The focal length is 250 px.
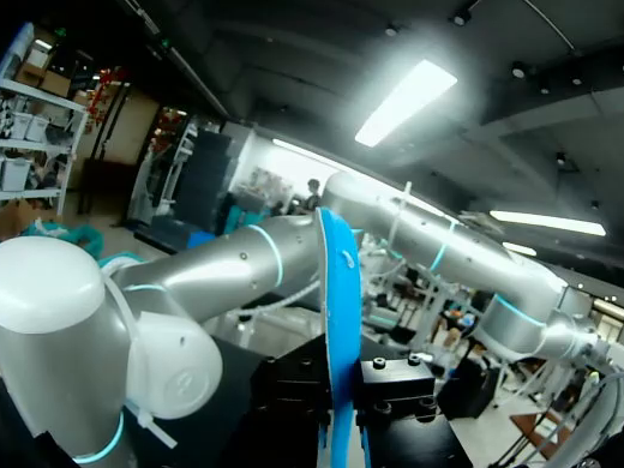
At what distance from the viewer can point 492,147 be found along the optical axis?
2361mm

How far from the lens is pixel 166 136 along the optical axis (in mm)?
3415

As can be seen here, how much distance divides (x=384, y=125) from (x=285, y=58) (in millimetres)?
1721

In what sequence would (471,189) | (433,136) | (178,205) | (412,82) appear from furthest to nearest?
(471,189) → (433,136) → (178,205) → (412,82)

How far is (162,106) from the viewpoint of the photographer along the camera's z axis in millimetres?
3255

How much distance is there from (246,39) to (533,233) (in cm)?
610.4

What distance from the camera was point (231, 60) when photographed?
10.812 feet

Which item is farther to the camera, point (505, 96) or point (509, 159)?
point (509, 159)

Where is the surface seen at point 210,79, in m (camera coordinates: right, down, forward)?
(-1.679, -2.442, 3.271)

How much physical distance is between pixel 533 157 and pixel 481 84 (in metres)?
1.298

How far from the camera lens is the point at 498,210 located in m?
3.909

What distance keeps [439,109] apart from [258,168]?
3.186m

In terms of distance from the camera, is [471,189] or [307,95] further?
[471,189]

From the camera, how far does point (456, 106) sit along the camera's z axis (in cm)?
216.5

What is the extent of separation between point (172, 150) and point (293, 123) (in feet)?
7.387

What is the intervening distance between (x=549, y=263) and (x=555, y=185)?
11.035 feet

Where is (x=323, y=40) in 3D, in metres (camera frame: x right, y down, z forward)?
(0.050, -2.069, 2.129)

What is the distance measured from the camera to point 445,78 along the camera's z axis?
52.59 inches

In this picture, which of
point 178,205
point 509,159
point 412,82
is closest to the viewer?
point 412,82

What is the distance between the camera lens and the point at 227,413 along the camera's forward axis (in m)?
0.459

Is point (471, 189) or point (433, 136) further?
point (471, 189)

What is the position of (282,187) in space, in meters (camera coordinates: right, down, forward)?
(-0.523, -0.809, 4.401)

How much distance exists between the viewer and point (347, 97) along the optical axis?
124.52 inches
